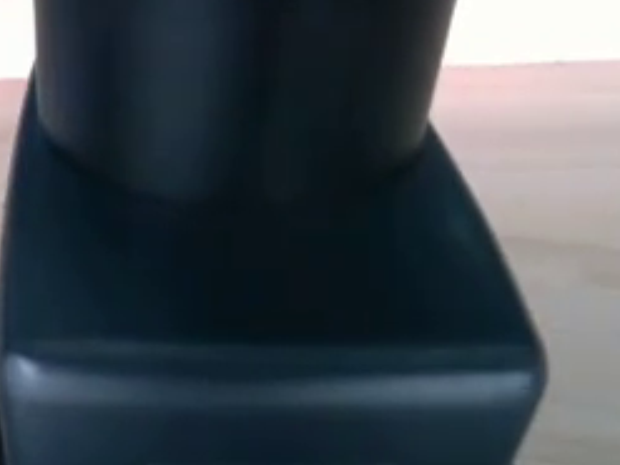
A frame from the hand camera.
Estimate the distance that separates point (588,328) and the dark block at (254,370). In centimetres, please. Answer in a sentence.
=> The dark block at (254,370) lies at a distance from point (588,328) of about 35.0 centimetres.
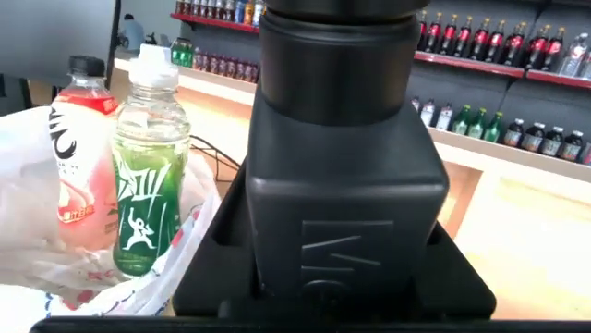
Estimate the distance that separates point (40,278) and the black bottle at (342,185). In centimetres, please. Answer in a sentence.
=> The black bottle at (342,185) lies at a distance from point (40,278) of about 37.2 centimetres.
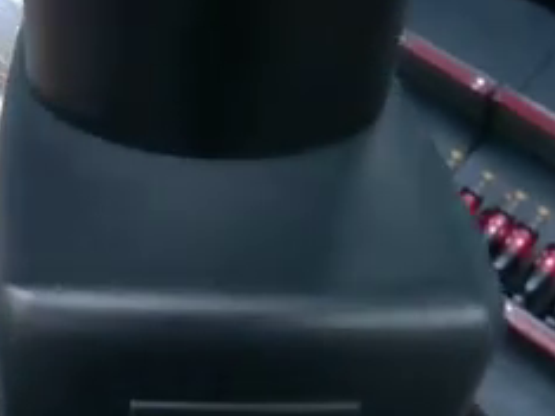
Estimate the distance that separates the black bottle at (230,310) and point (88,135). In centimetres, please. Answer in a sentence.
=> Point (88,135) lies at a distance from the black bottle at (230,310) of about 2.0 centimetres.
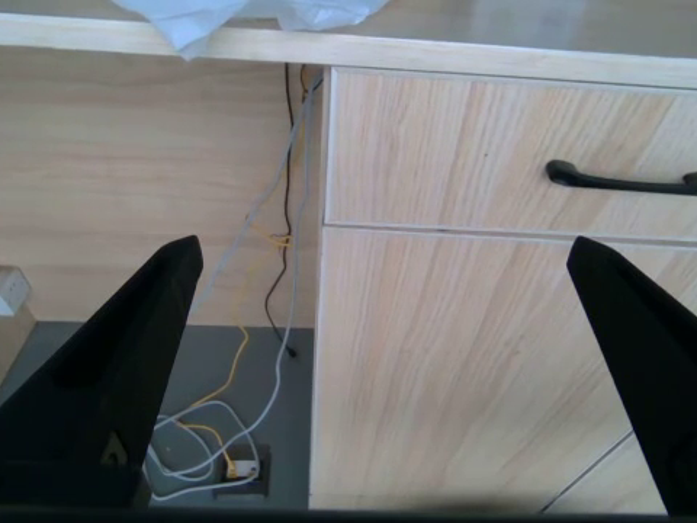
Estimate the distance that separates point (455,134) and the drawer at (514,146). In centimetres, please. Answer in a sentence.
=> The drawer at (514,146) lies at a distance from point (455,134) of about 4.3 centimetres.
